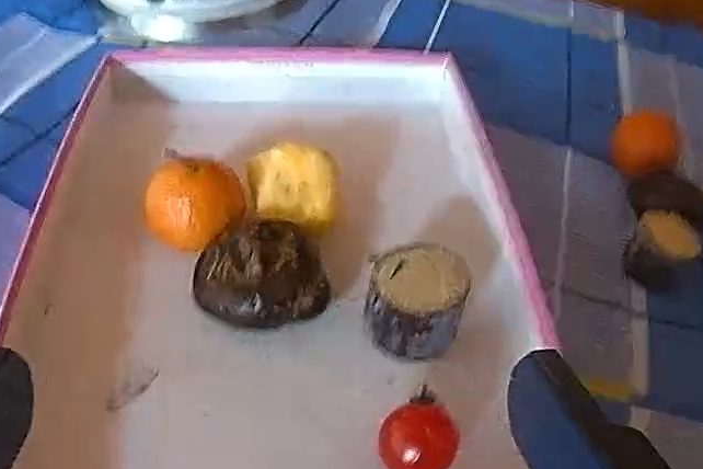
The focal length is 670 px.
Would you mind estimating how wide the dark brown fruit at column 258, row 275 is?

4.8 centimetres.

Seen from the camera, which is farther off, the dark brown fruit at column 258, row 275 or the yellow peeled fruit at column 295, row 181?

The yellow peeled fruit.

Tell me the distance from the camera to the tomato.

19.0 centimetres.

